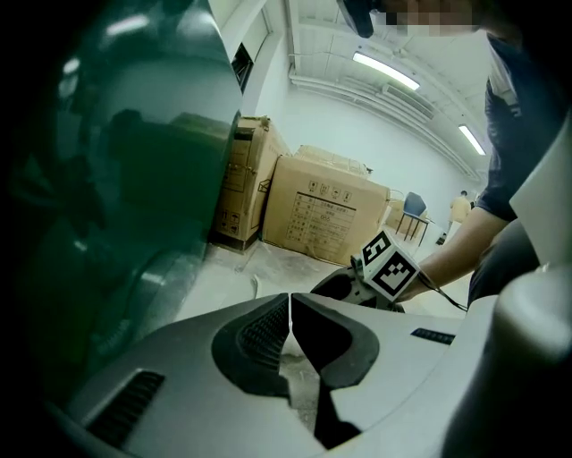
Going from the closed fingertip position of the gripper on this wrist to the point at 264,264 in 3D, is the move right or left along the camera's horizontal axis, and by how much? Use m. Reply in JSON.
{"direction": "left", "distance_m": 0.105}

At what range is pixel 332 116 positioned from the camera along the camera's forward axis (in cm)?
228.1

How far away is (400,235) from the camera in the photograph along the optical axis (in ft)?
6.927

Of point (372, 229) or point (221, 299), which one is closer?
point (221, 299)

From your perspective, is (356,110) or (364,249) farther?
(356,110)

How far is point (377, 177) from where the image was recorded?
2.646m

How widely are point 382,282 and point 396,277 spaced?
0.020 m

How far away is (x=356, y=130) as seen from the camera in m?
2.338

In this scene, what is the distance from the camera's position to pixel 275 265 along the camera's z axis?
0.562m

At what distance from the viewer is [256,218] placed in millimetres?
608

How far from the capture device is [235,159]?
0.443 metres

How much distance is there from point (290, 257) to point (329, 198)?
327 millimetres

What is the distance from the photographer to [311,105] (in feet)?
7.279

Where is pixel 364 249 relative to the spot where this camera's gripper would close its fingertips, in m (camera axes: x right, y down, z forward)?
(0.128, -0.018, 0.109)

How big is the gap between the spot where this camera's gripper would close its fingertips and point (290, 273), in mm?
445

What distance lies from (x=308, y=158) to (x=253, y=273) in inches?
30.85

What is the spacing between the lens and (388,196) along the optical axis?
517 mm

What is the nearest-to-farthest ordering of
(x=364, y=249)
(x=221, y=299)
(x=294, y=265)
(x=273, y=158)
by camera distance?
(x=364, y=249), (x=221, y=299), (x=273, y=158), (x=294, y=265)

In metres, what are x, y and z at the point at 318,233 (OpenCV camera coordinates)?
(0.147, 0.019, 0.625)

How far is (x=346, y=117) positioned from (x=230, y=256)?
133.13 inches

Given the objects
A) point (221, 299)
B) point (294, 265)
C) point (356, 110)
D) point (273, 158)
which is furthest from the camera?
point (356, 110)

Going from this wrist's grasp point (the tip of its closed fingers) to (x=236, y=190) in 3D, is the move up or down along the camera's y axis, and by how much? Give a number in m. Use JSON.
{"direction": "up", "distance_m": 0.198}

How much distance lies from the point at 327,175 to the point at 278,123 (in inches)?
96.69

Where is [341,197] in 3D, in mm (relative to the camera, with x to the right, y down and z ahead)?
(234, -137, 549)

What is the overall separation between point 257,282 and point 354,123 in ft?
11.264

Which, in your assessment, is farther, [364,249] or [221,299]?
[221,299]

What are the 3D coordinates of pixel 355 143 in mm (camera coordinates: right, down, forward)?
(1459, -1845, 2445)
